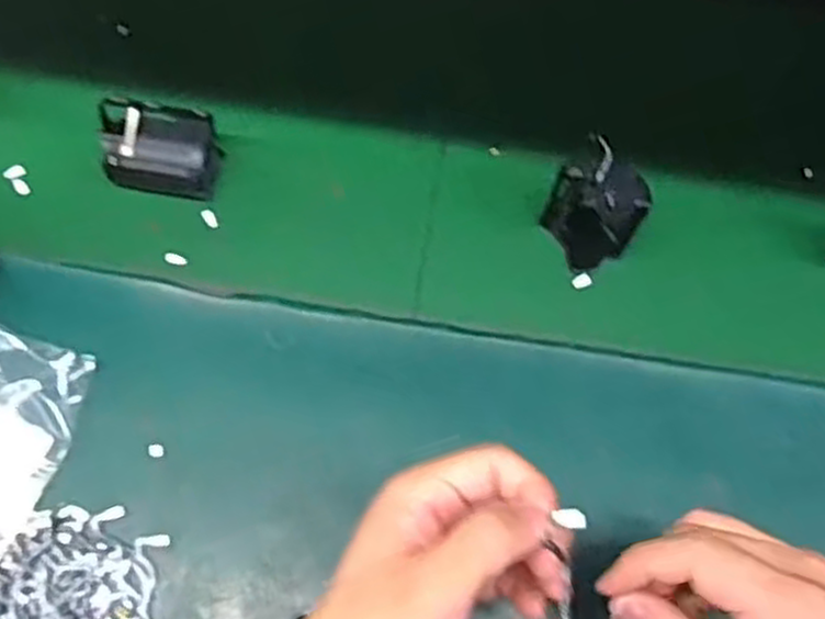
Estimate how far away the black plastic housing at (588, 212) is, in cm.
51.2
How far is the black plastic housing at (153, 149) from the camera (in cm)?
53.0
